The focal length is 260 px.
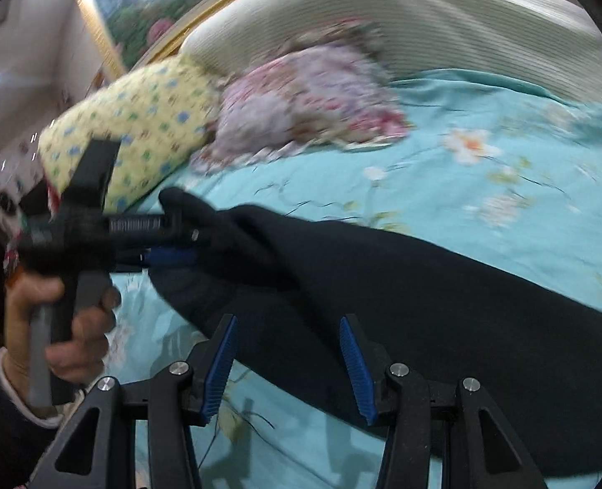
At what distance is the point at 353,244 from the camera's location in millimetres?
207

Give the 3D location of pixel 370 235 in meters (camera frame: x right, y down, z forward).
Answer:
(0.059, -0.008, 0.213)

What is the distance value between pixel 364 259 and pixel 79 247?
205mm

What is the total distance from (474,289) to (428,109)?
37.2 cm

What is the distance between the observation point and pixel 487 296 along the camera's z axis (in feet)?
0.505

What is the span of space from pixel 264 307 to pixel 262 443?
120 mm

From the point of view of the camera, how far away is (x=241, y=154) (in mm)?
514

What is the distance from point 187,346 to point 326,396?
147 mm

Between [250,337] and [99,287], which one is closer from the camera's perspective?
[99,287]

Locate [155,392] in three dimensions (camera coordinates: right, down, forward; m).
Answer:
(-0.044, 0.045, 0.058)

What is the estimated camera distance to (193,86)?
545 millimetres

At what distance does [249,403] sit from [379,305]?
4.87 inches

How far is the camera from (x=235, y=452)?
13.7cm

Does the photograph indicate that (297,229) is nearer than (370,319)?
No

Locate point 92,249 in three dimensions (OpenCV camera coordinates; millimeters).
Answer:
(-132, 2, 123)

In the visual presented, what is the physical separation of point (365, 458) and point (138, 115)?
0.724 m

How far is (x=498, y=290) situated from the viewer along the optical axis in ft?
0.501

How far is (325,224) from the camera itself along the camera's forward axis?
0.774ft

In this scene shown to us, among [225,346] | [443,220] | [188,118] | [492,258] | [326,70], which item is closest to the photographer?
[225,346]

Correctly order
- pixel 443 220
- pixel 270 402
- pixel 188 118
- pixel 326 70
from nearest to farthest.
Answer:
1. pixel 270 402
2. pixel 443 220
3. pixel 326 70
4. pixel 188 118

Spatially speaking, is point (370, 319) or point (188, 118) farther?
point (188, 118)

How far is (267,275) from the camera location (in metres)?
0.233

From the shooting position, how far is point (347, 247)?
0.207 meters
